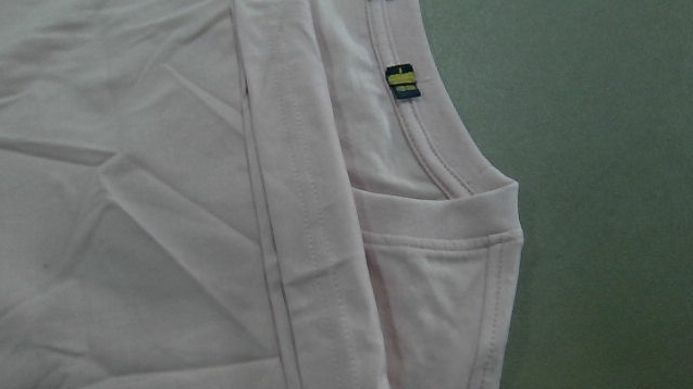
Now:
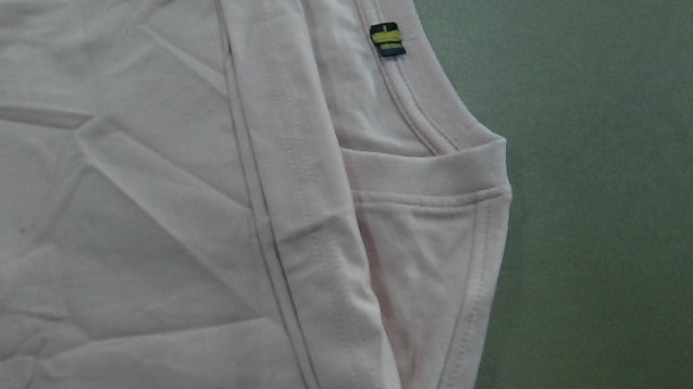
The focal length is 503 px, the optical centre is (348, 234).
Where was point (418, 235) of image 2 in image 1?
[431, 278]
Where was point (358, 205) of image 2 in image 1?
[372, 248]
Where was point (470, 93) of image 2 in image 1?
[483, 136]
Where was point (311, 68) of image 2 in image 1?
[328, 110]
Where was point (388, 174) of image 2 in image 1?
[402, 216]
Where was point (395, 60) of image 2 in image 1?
[410, 102]
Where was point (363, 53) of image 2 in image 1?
[379, 95]
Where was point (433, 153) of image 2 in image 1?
[447, 196]
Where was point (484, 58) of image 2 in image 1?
[497, 100]
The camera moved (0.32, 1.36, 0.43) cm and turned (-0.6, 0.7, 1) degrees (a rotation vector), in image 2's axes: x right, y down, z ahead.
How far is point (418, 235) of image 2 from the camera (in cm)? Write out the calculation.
Same point in image 1: (431, 278)
Lens distortion: small
Without the rotation = (431, 278) rotated by (0.6, -0.7, -1) degrees = (425, 271)
Disparity in y = 271 - 235 = 36 px
Pixels from centre = 271 - 234 = 37 px
Depth = (focal length · move down - pixels from centre · move ahead) / disparity = (503 · 1.36 - 37 · 0.43) / 36 = (684.08 - 15.91) / 36 = 668.17 / 36 = 18.6 cm
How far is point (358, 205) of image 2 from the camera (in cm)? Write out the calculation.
Same point in image 1: (372, 248)
Lens distortion: small
Without the rotation = (372, 248) rotated by (0.6, -0.7, -1) degrees = (366, 242)
Disparity in y = 242 - 205 = 37 px
Pixels from centre = 242 - 234 = 8 px
Depth = (focal length · move down - pixels from centre · move ahead) / disparity = (503 · 1.36 - 8 · 0.43) / 37 = (684.08 - 3.44) / 37 = 680.64 / 37 = 18.4 cm
